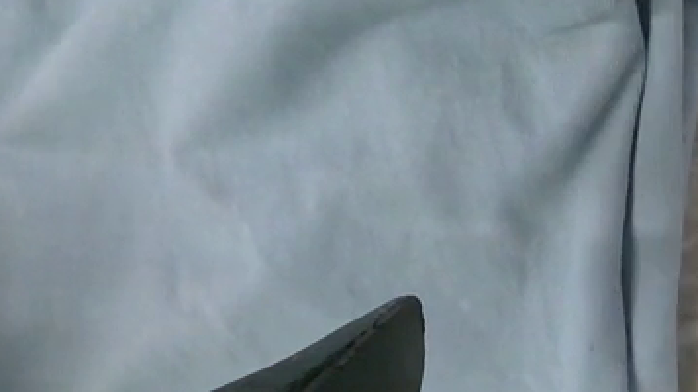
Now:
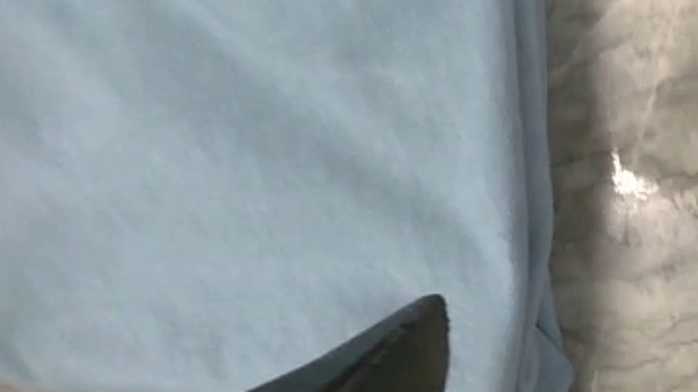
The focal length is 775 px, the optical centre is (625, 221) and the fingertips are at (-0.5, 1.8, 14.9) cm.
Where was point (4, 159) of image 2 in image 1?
[137, 305]
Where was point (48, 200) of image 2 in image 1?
[176, 346]
